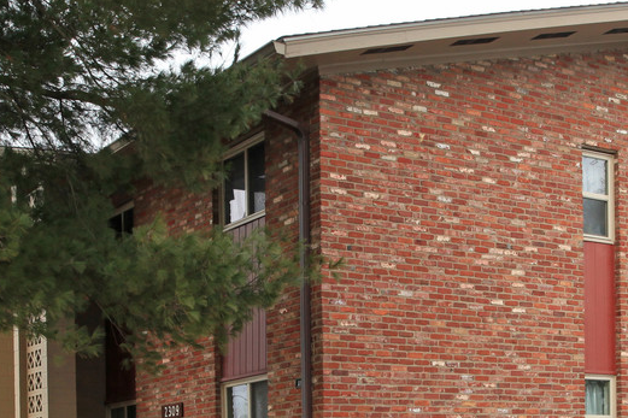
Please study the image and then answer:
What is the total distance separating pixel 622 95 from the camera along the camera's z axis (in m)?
15.3

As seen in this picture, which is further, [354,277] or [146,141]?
[354,277]

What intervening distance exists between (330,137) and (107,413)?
782 centimetres

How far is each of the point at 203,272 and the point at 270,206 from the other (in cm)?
450

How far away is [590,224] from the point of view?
49.2ft

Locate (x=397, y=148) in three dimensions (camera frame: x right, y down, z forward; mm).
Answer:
(992, -713, 13428)

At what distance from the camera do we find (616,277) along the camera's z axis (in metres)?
14.8

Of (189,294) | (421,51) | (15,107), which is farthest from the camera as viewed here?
(421,51)

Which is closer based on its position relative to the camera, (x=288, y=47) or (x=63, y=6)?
(x=63, y=6)

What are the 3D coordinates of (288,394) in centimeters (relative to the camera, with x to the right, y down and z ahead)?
(-30, 218, 1313)

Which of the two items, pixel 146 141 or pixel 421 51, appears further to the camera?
pixel 421 51

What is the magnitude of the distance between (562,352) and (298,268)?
208 inches

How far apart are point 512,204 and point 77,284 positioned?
6.48 m

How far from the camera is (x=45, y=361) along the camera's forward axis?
16521 mm

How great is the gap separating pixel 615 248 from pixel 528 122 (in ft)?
7.01

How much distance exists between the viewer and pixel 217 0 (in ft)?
34.3

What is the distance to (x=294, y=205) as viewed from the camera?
13.3 metres

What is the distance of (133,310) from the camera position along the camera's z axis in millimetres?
9462

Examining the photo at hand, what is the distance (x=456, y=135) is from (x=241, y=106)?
4.18 m

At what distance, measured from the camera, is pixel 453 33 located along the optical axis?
43.1 feet

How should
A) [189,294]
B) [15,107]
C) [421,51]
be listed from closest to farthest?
[189,294] → [15,107] → [421,51]

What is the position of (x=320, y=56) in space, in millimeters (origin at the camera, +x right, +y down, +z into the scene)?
(71, -1710, 12736)

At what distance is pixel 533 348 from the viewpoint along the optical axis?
13.9 m
